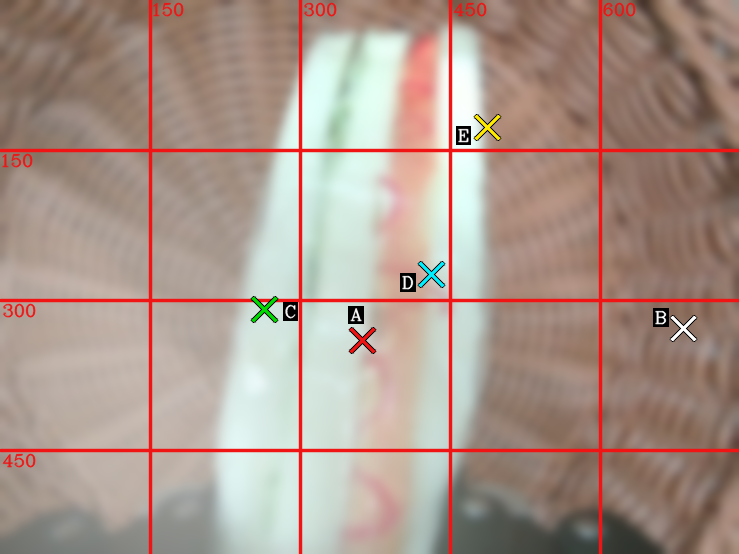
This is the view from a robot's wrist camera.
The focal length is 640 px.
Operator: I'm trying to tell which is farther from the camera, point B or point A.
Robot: Point B
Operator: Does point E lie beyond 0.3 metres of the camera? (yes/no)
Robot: No
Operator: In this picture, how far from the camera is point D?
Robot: 0.136 metres
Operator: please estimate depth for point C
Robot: 0.135 metres
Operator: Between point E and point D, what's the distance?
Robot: 0.081 metres
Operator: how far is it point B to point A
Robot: 0.116 metres
